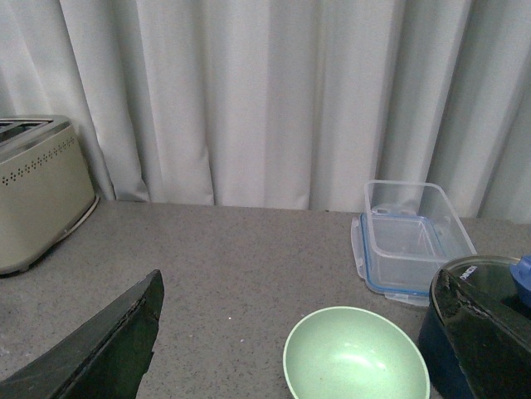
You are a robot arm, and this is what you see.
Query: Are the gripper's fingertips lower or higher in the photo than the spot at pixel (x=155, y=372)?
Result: higher
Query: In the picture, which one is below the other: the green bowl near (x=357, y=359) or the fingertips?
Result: the green bowl near (x=357, y=359)
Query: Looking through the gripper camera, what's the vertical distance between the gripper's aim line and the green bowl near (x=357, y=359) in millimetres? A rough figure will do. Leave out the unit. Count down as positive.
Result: +257
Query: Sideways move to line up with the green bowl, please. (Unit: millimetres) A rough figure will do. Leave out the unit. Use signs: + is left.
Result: -92
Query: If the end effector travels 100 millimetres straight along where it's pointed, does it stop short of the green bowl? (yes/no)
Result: yes
